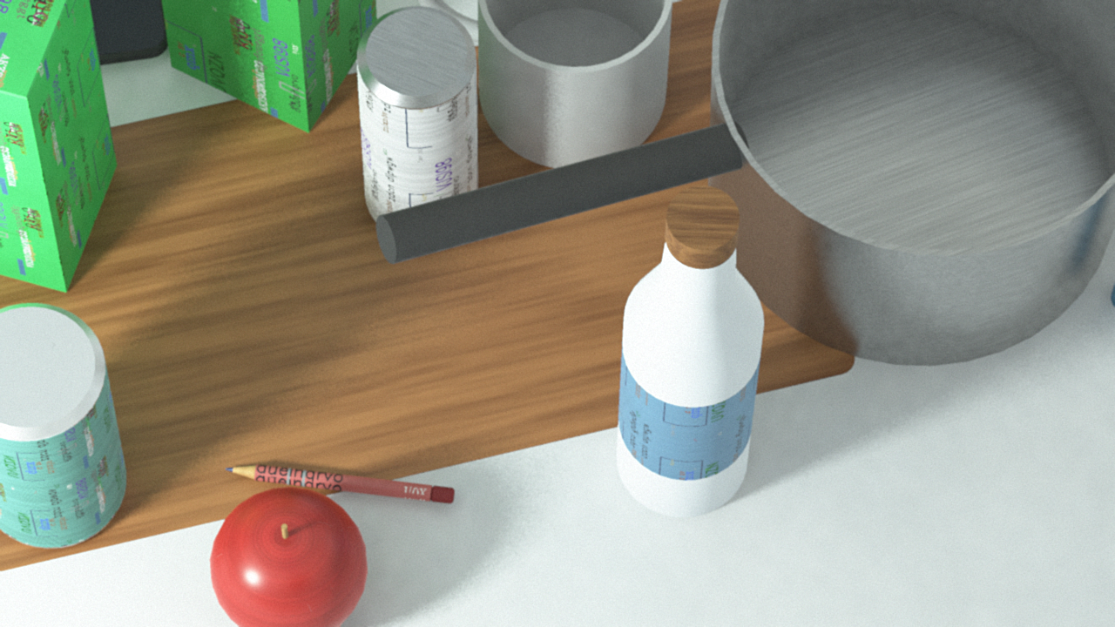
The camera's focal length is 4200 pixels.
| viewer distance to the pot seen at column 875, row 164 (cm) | 199 |
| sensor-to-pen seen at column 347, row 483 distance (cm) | 191 |
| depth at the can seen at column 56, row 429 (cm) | 179 |
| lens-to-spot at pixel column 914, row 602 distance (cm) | 189 |
